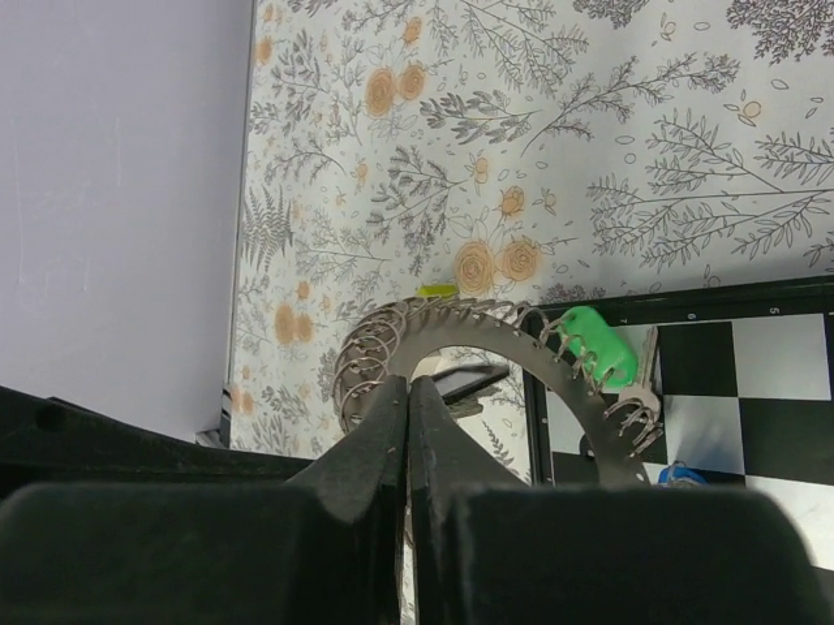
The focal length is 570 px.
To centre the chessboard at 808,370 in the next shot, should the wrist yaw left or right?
right

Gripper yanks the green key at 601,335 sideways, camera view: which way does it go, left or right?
left

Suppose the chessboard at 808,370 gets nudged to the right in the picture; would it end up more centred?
no

